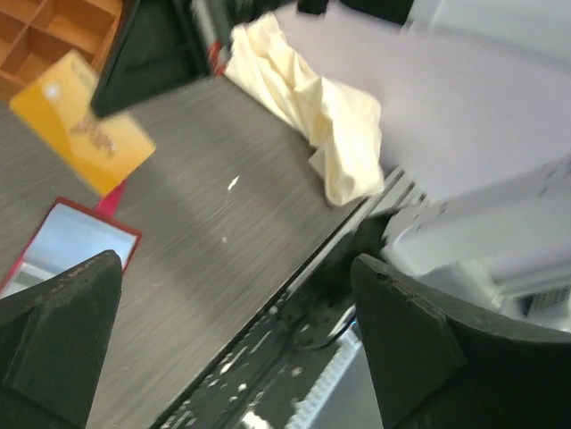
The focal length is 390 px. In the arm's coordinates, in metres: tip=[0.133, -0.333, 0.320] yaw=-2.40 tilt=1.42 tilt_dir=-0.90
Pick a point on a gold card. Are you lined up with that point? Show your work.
Gold card: at (103, 147)
Spot straight below the gripper: (110, 373)
Offset right in the image ≈ -0.056 m
Offset up in the image ≈ 0.120 m
Image right, in the arm's axes = (cos(yaw), sin(yaw)) = (cos(-2.40), sin(-2.40)) = (-0.737, -0.675)
Image up, in the arm's axes = (-sin(yaw), cos(yaw)) = (0.675, -0.737)
Move = offset right · image right + offset up · image up = -0.056 · (-0.737, -0.675) + 0.120 · (0.675, -0.737) = (0.122, -0.051) m
Goal = tip + move = (0.133, -0.333) + (0.122, -0.051) = (0.255, -0.384) m
Length of the move = √(0.122² + (-0.051)²) = 0.132 m
Lined up (within 0.02 m)? 0.132 ≥ 0.02, so no
